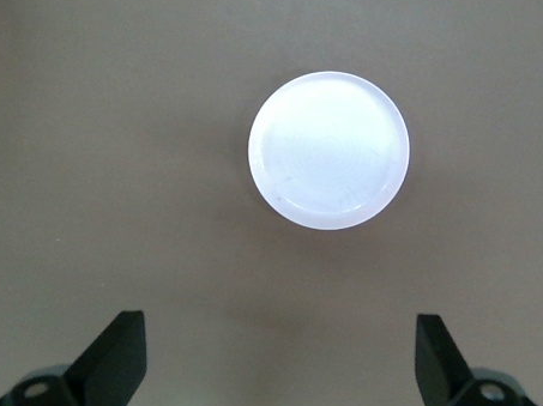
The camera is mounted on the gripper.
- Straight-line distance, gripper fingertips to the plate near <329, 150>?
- It's 39.2 centimeters.
